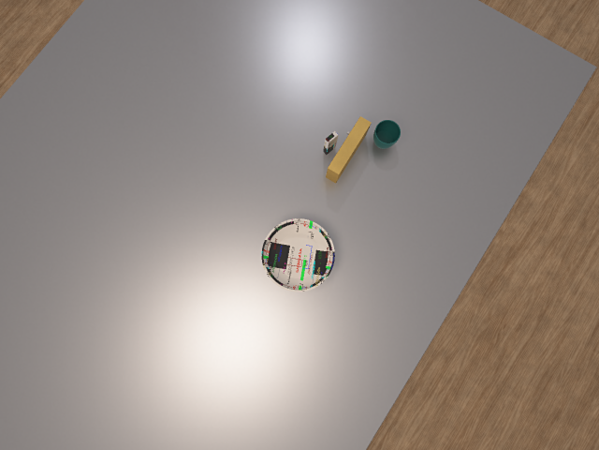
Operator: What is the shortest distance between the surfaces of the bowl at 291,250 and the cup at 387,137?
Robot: ~19 centimetres
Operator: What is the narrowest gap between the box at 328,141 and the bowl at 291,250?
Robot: ~14 centimetres
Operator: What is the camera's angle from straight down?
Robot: ~9 deg
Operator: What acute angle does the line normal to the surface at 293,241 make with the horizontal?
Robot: ~90 deg
